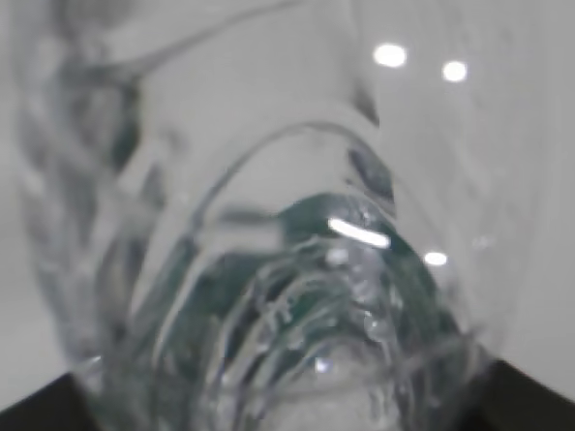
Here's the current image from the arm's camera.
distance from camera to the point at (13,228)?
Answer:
25.7 cm
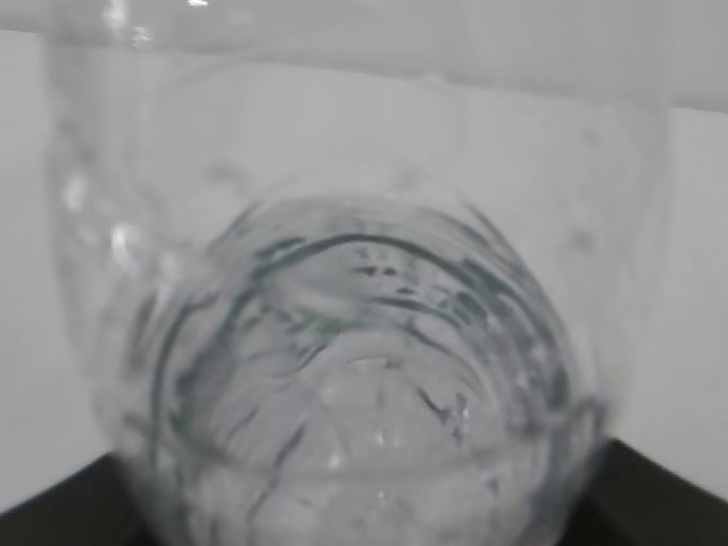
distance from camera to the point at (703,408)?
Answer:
21.7 cm
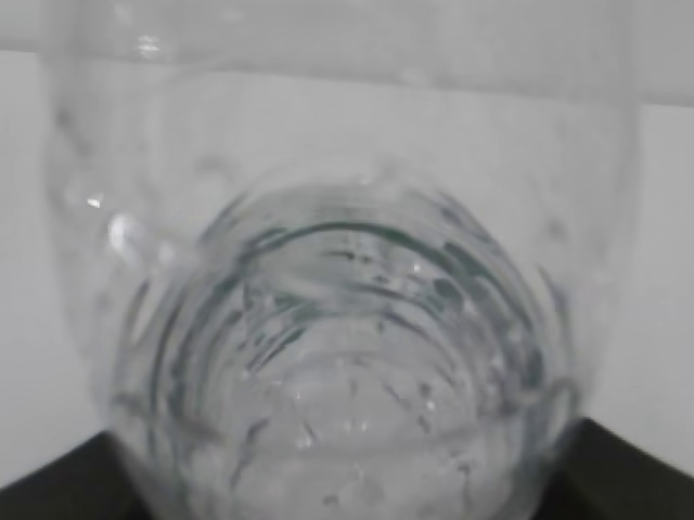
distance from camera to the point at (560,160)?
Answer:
36.1 cm
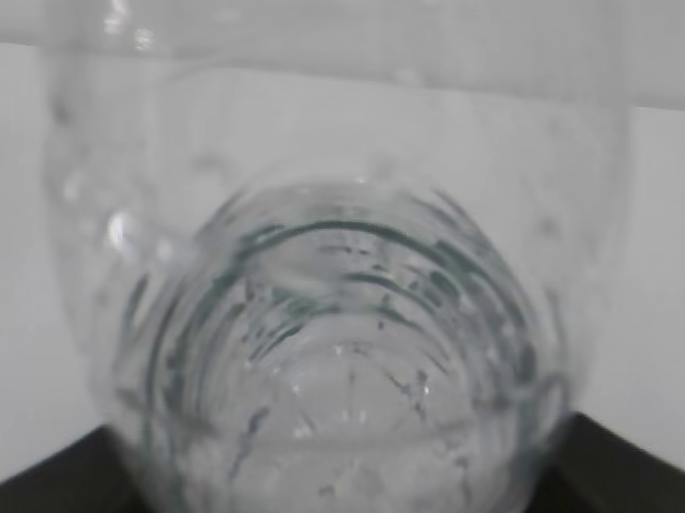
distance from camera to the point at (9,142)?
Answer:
37.2 cm
